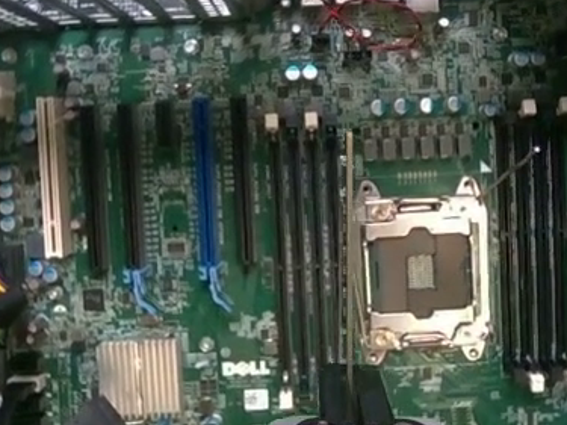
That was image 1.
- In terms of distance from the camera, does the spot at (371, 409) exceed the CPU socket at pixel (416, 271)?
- No.
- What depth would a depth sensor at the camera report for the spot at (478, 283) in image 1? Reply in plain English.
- Close to 333 millimeters.
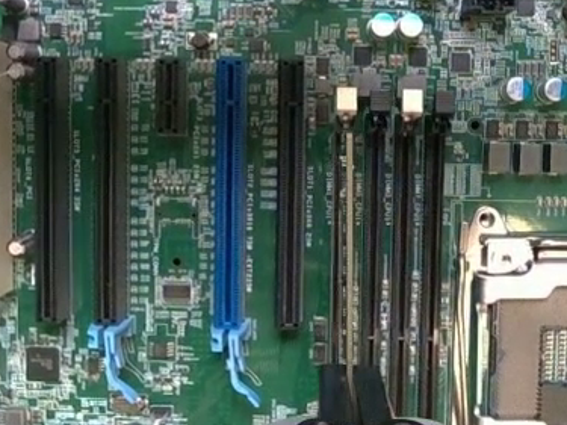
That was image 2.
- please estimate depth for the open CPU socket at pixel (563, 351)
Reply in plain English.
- About 208 millimeters from the camera.
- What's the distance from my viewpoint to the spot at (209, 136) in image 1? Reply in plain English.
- About 326 millimeters.
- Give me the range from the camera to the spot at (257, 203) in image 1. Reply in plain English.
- Roughly 334 millimeters.
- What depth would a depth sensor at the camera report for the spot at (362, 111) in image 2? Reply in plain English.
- I'd estimate 201 millimeters.
